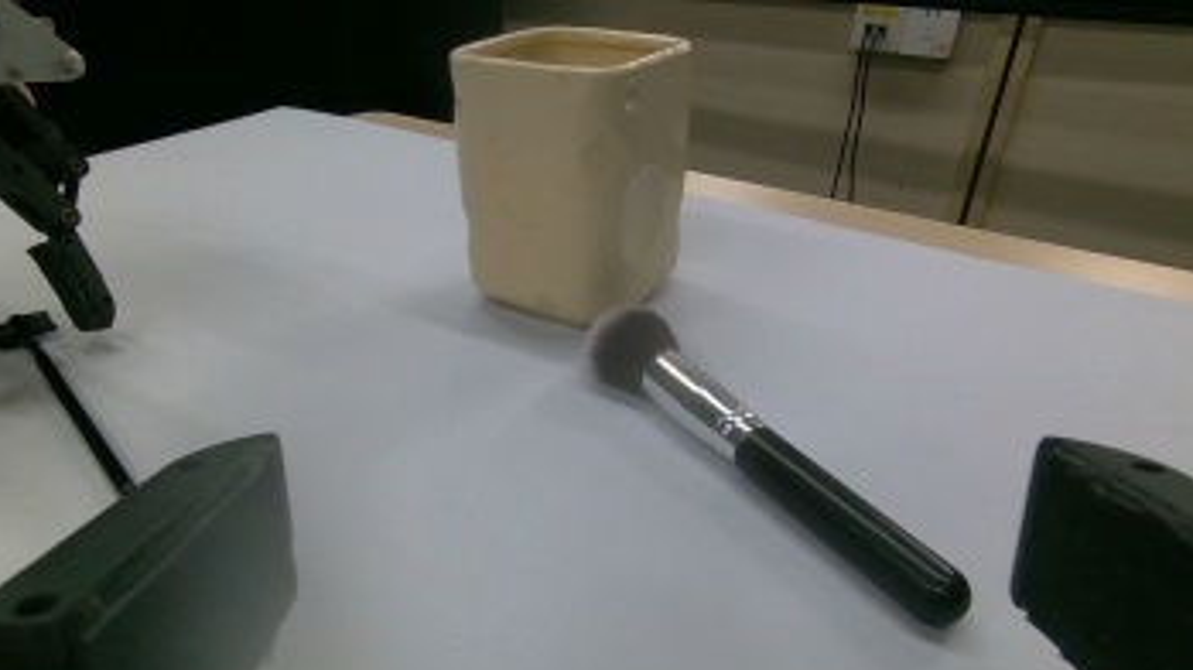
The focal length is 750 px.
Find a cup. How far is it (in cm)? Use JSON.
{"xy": [569, 172], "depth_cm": 28.5}
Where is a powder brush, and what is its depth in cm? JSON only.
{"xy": [774, 470], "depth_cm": 23.1}
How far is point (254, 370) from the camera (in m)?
0.305
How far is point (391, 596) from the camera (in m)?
0.208
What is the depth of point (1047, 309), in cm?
34.4
